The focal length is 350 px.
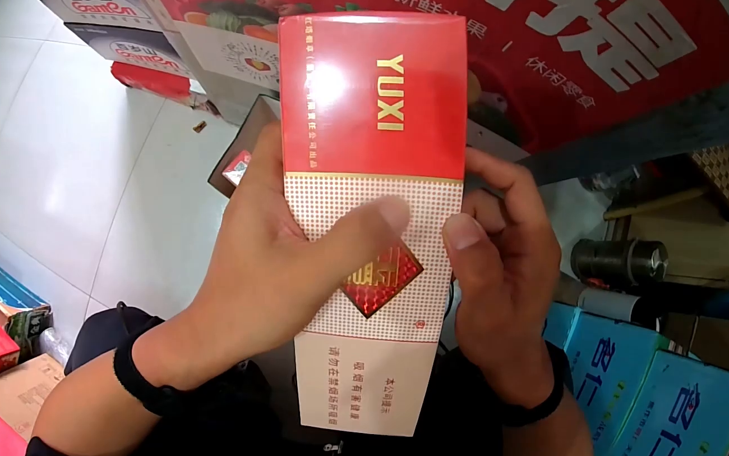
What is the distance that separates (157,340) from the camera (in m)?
0.164

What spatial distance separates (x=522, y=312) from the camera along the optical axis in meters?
0.167

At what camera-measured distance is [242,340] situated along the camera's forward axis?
156 millimetres

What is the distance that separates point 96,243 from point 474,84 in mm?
809

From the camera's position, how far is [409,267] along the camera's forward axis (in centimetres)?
17.5

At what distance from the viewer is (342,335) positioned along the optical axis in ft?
0.641

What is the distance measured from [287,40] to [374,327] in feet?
0.518

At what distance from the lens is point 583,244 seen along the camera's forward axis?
78.1 cm

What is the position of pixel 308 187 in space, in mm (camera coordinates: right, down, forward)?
(-27, -20, 167)

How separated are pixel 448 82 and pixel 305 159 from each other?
77mm

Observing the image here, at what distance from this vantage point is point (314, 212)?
6.68 inches

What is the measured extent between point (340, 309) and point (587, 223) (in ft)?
3.095

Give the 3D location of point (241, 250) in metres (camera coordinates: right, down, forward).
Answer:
(-0.059, 0.011, 0.158)

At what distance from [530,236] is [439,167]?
0.063 meters

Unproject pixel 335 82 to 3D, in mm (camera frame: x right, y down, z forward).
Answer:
(-11, -66, 148)

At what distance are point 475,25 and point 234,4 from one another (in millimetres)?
203

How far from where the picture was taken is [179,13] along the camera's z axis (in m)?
0.271

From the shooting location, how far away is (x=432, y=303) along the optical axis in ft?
0.601
